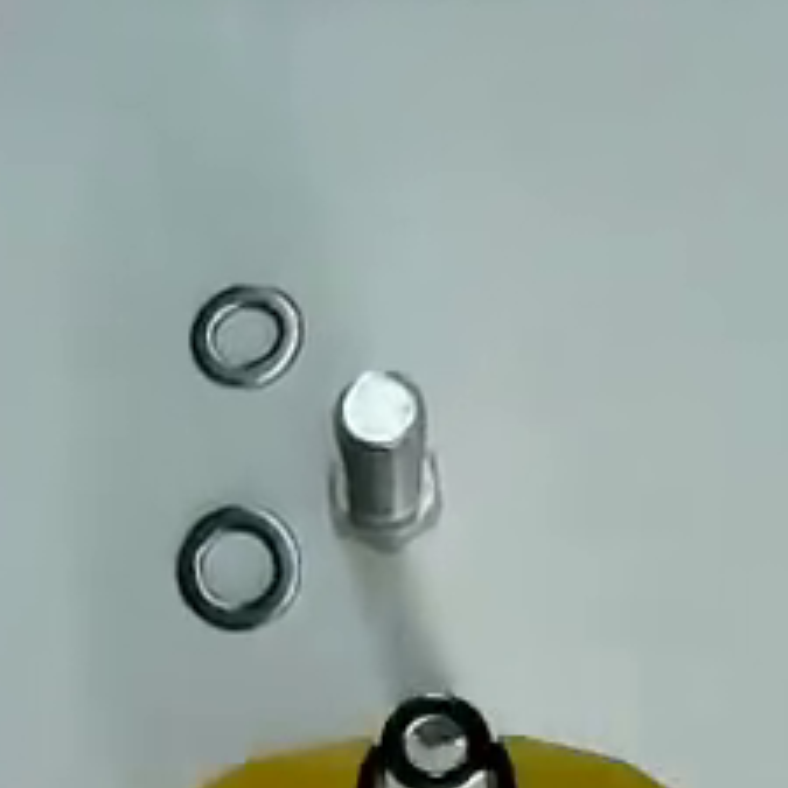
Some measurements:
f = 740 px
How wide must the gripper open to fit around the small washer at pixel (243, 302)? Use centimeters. It measures about 3.6 centimetres.
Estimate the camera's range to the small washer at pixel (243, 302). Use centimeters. Maybe 23.8 centimetres.
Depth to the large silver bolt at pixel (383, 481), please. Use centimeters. About 16.9 centimetres from the camera.
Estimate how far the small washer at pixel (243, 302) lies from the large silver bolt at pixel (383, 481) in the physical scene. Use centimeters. That's roughly 10.0 centimetres.
